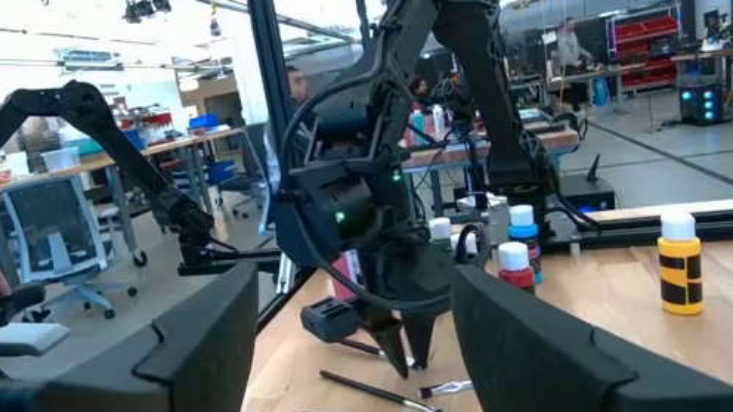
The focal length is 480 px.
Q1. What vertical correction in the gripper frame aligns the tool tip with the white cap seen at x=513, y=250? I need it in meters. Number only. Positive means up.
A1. -0.153

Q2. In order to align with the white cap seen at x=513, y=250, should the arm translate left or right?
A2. right

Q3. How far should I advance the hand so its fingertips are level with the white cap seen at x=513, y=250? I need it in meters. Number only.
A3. 0.329

